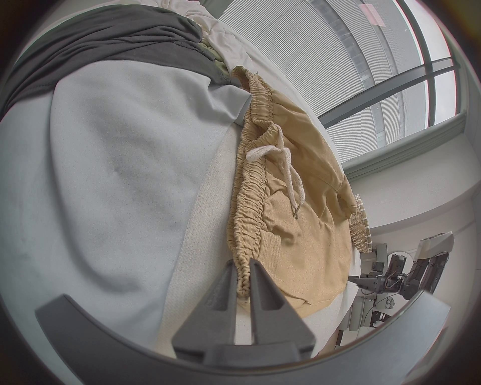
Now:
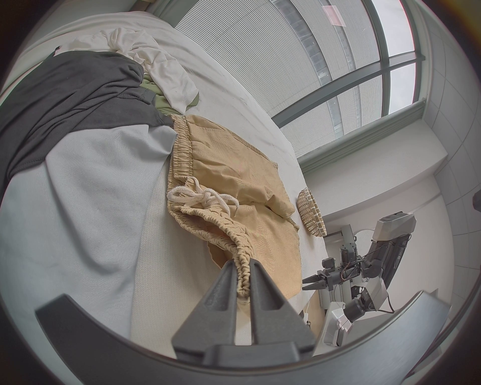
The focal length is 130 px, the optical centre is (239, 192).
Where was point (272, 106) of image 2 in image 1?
[316, 106]
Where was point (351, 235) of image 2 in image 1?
[385, 255]
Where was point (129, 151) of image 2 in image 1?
[185, 98]
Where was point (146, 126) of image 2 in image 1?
[208, 80]
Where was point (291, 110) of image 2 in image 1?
[336, 112]
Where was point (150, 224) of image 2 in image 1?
[202, 212]
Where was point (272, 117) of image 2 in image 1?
[317, 116]
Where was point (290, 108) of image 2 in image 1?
[335, 110]
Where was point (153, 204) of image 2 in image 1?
[208, 182]
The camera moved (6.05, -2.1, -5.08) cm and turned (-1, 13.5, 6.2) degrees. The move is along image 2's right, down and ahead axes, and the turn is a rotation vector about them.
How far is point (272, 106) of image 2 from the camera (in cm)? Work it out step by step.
Match in image 1: (316, 106)
Lens distortion: too large to triangulate
Depth ≈ 122.9 cm
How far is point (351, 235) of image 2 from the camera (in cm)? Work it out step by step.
Match in image 1: (385, 255)
Lens distortion: too large to triangulate
Depth ≈ 159.3 cm
